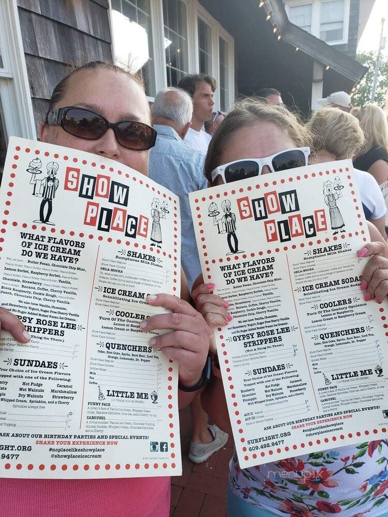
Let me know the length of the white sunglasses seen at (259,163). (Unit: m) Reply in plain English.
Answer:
The estimated length of the white sunglasses seen at (259,163) is 0.136m.
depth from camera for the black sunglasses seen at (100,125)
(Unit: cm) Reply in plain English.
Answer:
Looking through the camera, the black sunglasses seen at (100,125) is about 52.3cm away.
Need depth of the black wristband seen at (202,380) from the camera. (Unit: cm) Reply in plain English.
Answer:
From where the picture was taken, the black wristband seen at (202,380) is about 52.3cm away.
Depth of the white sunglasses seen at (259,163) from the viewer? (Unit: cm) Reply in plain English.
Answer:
The z-distance from the camera to the white sunglasses seen at (259,163) is 55.1cm.
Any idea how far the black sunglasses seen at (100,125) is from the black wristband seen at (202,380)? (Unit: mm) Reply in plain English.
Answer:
Going straight from the black sunglasses seen at (100,125) to the black wristband seen at (202,380) covers 353mm.
